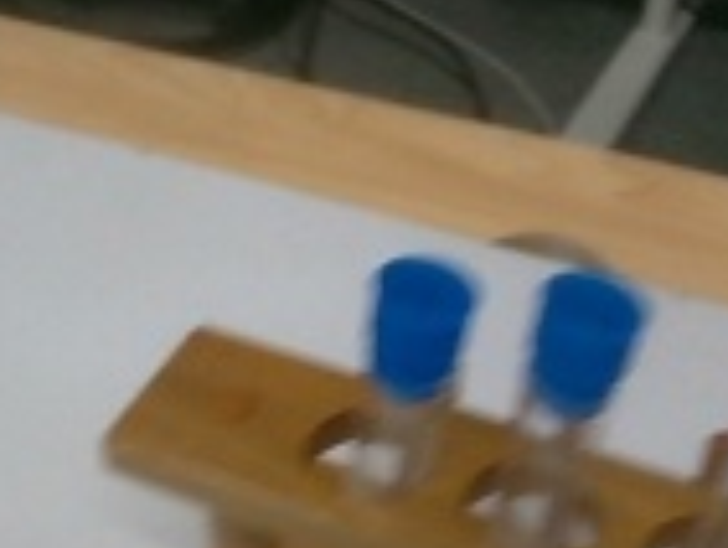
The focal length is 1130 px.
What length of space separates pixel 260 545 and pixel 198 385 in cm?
3.9

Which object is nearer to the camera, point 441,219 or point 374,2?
point 441,219

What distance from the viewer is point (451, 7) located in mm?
1899

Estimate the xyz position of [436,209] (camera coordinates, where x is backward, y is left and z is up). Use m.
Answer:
(-0.430, -0.026, 0.024)

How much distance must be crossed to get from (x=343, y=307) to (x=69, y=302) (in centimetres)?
8.9

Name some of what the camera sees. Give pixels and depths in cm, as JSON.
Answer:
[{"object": "wooden rack", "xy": [281, 457], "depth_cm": 19.6}]

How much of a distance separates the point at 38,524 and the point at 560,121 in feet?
4.65

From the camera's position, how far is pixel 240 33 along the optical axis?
181.2cm

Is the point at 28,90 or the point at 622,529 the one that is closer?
the point at 622,529

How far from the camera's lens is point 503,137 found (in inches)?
18.43

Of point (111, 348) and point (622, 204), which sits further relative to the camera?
point (622, 204)

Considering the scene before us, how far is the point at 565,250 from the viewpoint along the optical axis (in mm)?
411

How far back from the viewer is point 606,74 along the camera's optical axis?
1.65 m

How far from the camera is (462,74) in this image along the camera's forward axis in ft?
5.70

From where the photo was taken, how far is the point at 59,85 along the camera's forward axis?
50.5 centimetres

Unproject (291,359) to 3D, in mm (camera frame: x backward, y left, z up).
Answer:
(-215, 14, -16)

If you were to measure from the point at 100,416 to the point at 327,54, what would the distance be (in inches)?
59.88

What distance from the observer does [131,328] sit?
0.35 metres
